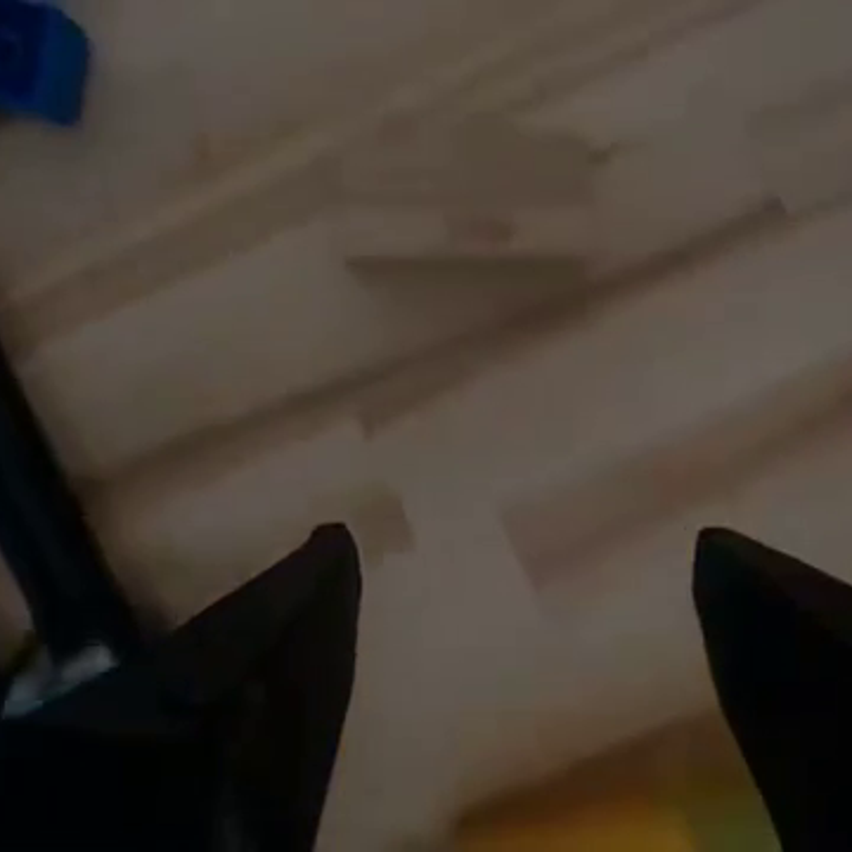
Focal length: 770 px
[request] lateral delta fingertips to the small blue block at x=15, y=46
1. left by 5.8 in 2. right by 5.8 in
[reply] 1
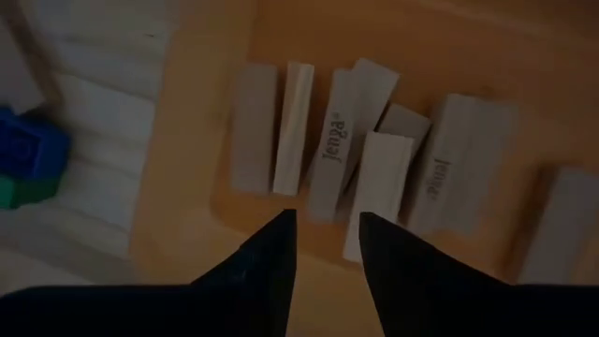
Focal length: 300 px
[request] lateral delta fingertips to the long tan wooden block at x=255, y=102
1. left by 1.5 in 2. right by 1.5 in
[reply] 1
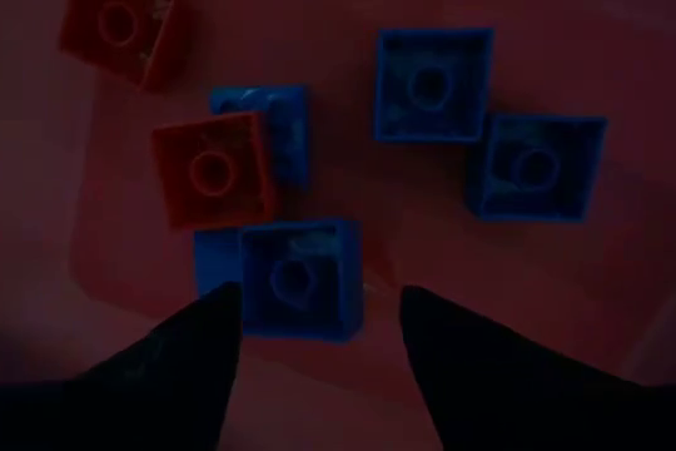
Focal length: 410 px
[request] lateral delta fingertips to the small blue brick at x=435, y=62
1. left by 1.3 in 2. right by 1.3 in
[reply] 2
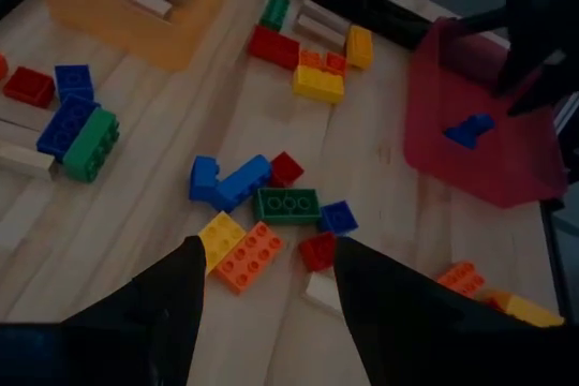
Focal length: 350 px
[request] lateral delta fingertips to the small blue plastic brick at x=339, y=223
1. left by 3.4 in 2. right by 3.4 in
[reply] 2
